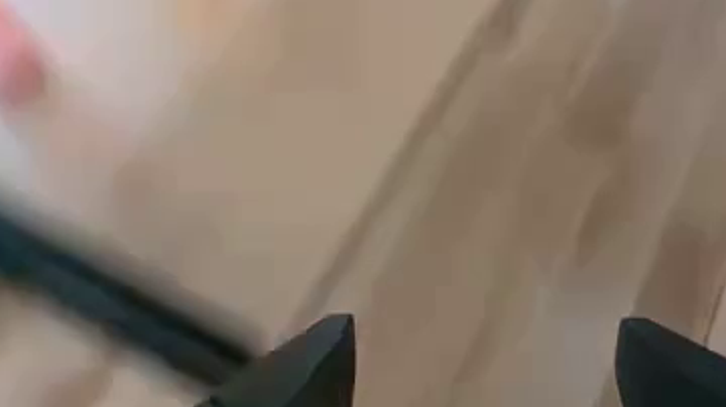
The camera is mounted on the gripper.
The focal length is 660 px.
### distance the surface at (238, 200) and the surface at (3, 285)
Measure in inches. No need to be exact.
8

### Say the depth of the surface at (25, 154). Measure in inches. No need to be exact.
9

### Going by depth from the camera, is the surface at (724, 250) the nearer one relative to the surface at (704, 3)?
Yes.

